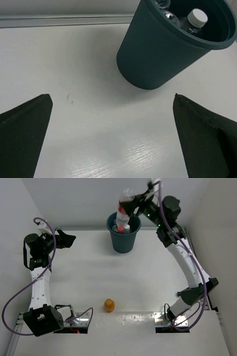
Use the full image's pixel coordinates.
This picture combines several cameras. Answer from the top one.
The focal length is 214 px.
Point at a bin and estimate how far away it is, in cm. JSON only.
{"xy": [158, 56], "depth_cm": 46.2}
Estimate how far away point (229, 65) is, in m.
0.79
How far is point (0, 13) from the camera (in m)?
0.58
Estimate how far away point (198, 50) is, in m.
0.41
